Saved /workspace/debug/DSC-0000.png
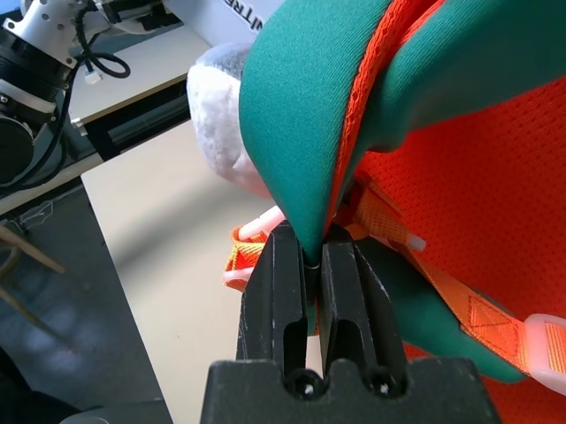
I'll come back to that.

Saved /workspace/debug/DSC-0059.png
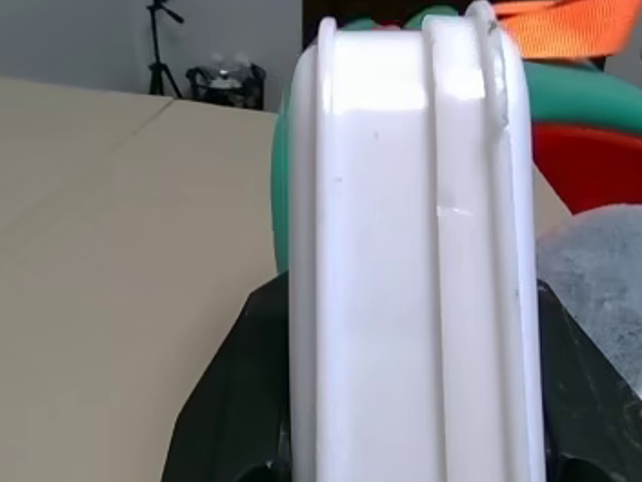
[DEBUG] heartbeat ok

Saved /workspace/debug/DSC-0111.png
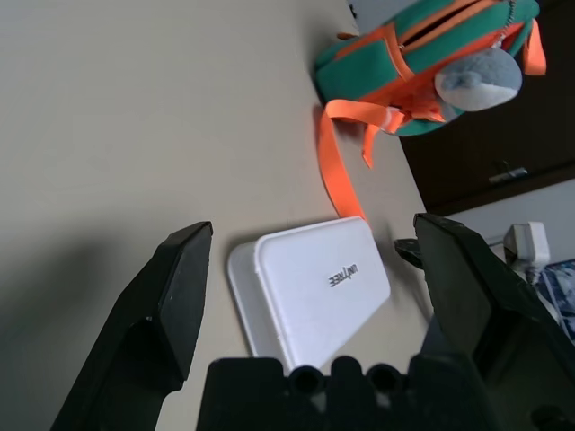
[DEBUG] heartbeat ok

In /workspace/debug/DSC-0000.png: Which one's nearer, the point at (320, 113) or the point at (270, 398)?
The point at (270, 398)
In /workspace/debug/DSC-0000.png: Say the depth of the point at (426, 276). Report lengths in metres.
0.129 meters
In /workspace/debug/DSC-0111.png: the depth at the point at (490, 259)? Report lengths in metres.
0.090 meters
